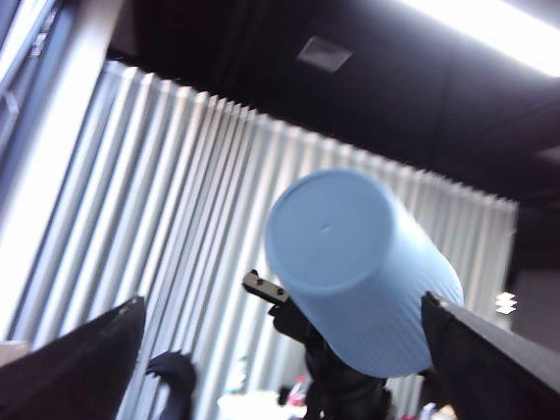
Query: How far apart are the point at (292, 245) and the point at (19, 370) in real space, point to point (feet)?
Result: 0.5 ft
Query: I'd like the distance from the camera to the point at (126, 230). (in feet)
Result: 9.9 ft
Query: Which one is farther, camera-wise: the point at (192, 157) or the point at (366, 351)?
Result: the point at (192, 157)
Query: Quick one: depth of the point at (292, 245) (feet)?
Result: 0.8 ft
Query: What distance is the point at (19, 370) from the camera at (feet)?
Result: 0.3 ft
Query: At what distance from the camera does the point at (74, 195) appear (feet)?
Result: 9.5 ft
Query: Need depth of the point at (116, 268) from the camera. (in feet)
Result: 9.8 ft
Query: how far apart the point at (126, 230) and the point at (116, 268)
(in feet)
Result: 0.9 ft
